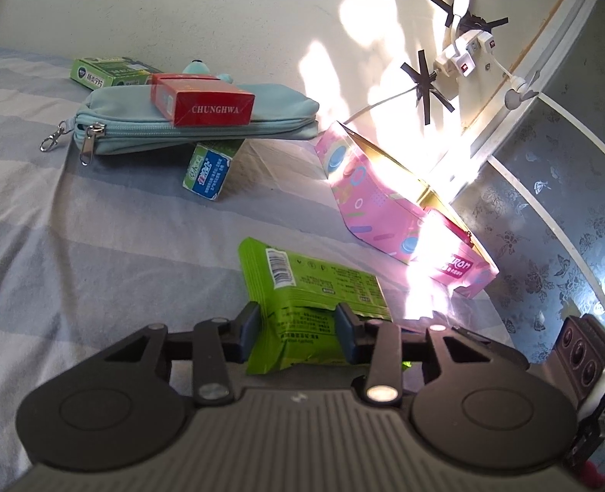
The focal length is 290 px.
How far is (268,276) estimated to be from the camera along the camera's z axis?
0.158 meters

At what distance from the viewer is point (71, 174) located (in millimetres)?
146

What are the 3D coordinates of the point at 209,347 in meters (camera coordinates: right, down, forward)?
(-0.029, 0.031, 0.081)

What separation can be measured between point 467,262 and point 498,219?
1.333 feet

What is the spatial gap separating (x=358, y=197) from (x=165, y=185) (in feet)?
0.710

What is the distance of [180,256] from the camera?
0.164m

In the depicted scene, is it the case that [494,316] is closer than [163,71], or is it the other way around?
[163,71]

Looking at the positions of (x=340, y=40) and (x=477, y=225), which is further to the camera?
(x=477, y=225)

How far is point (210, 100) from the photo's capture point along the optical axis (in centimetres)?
15.6

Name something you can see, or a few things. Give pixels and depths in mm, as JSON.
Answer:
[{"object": "long teal zip pouch", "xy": [128, 106], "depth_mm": 171}, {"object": "flat green foil snack packet", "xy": [304, 303], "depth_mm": 149}, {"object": "small green box", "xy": [105, 72], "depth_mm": 218}, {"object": "striped grey-blue bedsheet", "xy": [112, 233], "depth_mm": 142}, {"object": "red cigarette box", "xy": [204, 99], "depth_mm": 153}]

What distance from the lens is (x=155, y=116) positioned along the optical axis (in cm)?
16.5

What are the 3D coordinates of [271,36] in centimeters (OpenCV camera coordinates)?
(-4.8, -33.7, 37.3)

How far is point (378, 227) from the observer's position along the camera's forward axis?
318 mm

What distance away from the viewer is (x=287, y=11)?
1.129ft

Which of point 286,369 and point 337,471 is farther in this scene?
point 286,369

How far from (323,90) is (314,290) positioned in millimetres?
451

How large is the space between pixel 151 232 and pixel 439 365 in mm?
167

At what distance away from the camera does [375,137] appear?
61.0 cm
